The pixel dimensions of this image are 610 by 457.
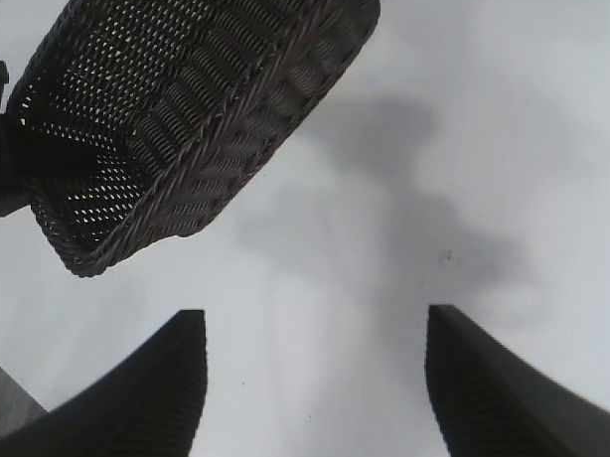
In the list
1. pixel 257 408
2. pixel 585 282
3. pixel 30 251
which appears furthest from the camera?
pixel 30 251

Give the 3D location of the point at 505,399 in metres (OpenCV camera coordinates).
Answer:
(0.031, 0.026, 0.080)

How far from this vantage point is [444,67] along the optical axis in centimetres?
33.8

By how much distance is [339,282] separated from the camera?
1.134ft

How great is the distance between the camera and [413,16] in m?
0.36

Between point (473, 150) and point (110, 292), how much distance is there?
32.0 cm

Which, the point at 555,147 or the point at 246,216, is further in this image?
the point at 246,216

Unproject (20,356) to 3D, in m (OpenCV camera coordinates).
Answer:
(-0.272, 0.122, 0.497)

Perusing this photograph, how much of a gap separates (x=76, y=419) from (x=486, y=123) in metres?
0.30

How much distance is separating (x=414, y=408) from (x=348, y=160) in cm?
16.8

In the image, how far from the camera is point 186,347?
105 millimetres

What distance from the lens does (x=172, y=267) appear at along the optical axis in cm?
41.9

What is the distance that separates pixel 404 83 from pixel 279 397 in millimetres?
231

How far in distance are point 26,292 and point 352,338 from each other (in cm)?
35.0

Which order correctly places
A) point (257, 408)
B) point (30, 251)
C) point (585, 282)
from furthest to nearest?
point (30, 251), point (257, 408), point (585, 282)

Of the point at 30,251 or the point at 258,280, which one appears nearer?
the point at 258,280

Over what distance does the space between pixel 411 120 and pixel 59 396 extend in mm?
383

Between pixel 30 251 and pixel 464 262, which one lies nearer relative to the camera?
pixel 464 262

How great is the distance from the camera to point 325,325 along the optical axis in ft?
1.13

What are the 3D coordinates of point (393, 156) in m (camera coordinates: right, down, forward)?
(0.060, -0.049, 0.344)

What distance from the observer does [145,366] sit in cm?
9.2

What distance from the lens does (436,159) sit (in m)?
0.33

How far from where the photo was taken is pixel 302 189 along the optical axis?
37.4cm
